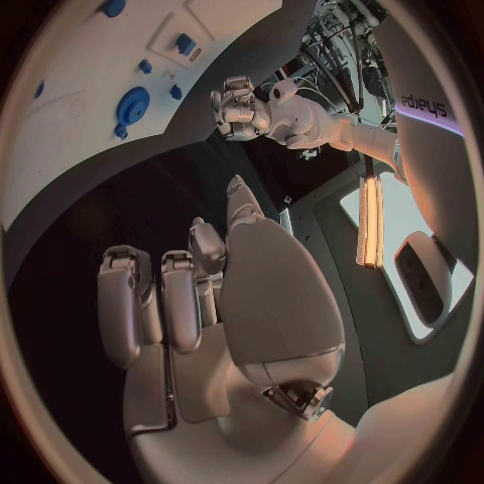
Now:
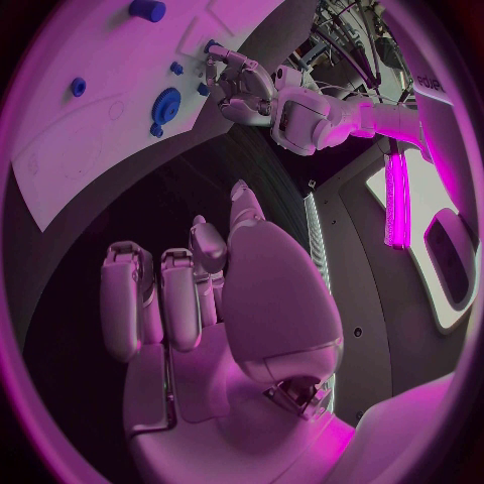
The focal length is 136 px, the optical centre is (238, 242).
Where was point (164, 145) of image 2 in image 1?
[130, 148]
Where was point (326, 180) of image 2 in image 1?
[301, 198]
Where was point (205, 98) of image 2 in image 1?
[178, 102]
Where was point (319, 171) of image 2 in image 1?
[295, 188]
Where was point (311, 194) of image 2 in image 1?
[286, 209]
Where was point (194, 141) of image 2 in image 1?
[166, 146]
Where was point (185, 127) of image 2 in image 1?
[154, 130]
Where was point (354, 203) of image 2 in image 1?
[328, 220]
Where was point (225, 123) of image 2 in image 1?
[203, 130]
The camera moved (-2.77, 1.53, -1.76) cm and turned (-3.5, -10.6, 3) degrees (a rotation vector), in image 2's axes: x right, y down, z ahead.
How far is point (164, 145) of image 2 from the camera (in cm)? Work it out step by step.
Same point in image 1: (130, 148)
Lens distortion: too large to triangulate
Depth ≈ 29.9 cm
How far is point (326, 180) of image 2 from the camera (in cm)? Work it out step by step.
Same point in image 1: (301, 198)
Lens distortion: too large to triangulate
Depth ≈ 255.8 cm
